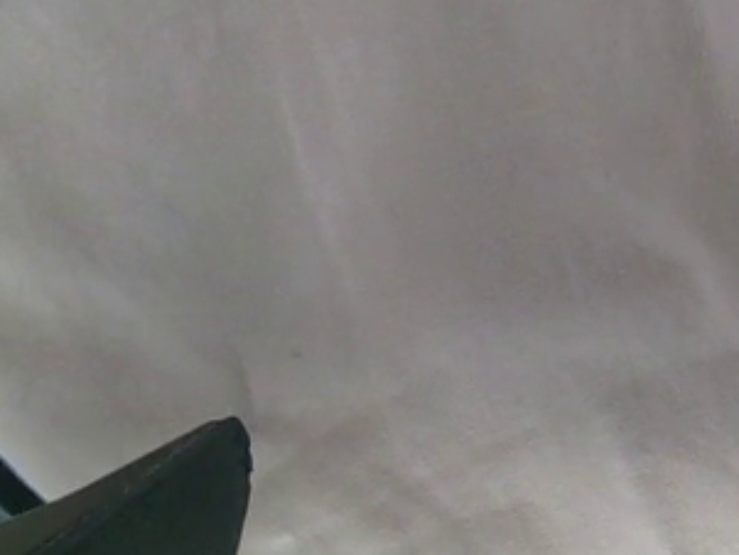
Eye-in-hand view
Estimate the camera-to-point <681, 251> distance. About 0.125 metres
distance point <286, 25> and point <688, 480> About 0.089 metres
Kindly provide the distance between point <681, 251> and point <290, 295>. About 0.057 metres
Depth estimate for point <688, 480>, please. About 0.143 metres
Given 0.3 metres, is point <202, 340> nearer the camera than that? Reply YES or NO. YES
